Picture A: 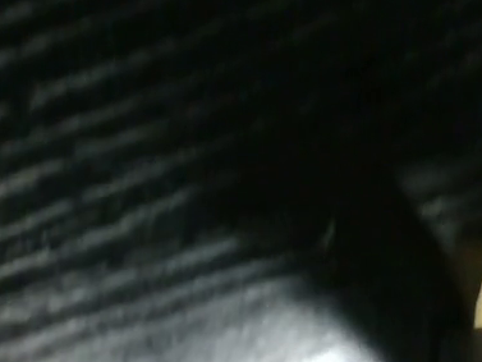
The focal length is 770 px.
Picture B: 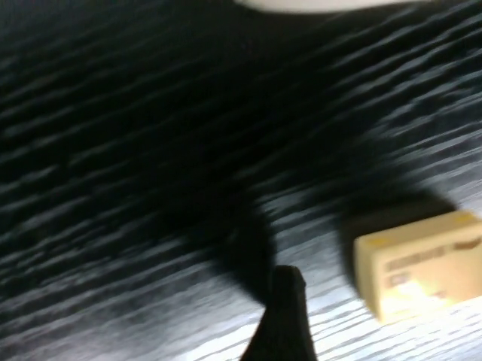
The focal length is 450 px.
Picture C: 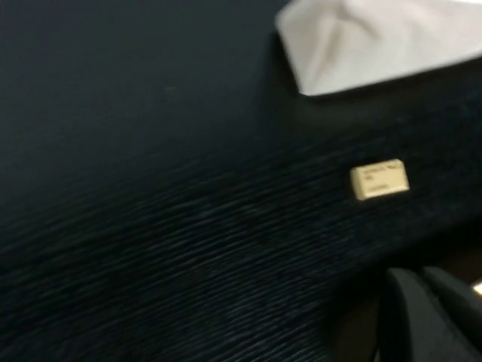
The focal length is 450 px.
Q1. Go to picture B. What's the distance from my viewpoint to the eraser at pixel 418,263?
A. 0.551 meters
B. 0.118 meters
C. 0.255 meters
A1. B.

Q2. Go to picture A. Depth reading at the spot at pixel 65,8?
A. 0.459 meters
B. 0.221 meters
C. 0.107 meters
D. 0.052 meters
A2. C.

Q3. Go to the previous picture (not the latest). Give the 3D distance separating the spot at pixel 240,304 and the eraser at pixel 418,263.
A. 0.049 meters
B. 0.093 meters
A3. A.

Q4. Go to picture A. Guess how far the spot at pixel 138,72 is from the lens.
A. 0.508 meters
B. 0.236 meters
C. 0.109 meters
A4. C.

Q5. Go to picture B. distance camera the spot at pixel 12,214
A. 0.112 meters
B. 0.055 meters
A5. A.

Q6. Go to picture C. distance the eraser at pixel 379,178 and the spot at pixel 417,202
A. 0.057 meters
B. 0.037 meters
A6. B.

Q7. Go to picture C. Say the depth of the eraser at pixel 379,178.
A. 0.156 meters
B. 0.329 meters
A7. B.

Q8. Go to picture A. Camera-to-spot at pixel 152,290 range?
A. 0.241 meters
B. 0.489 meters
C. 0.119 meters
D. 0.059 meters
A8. C.

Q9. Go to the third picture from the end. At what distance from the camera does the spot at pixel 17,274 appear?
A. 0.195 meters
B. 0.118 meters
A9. B.

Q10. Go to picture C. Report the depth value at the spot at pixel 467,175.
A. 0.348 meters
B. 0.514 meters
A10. A.

